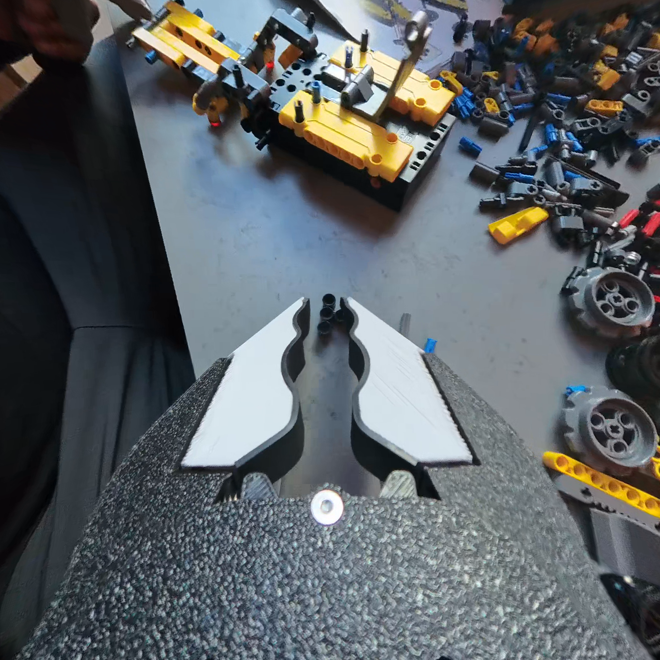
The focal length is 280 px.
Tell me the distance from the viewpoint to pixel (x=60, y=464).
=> 0.186 metres.
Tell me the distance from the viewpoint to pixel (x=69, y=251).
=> 0.227 metres.
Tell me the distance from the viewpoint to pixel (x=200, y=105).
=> 0.169 metres.
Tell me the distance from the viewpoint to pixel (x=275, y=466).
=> 0.069 metres.
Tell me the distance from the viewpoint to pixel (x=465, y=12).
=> 0.215 metres.
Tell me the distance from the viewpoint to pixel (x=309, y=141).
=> 0.155 metres.
